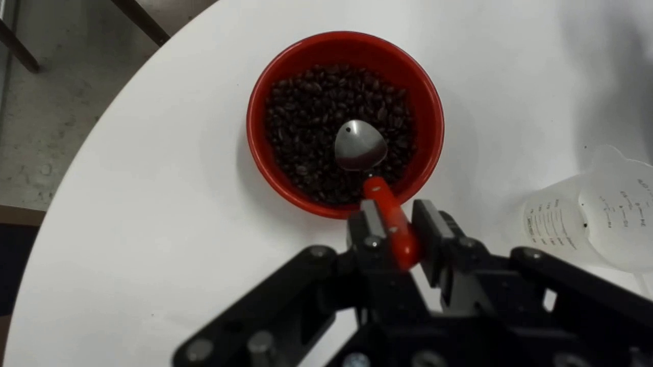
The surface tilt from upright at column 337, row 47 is 22°.
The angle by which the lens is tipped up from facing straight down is 12°.
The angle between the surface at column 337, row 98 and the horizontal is 11°.
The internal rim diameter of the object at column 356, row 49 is 15.0 centimeters.
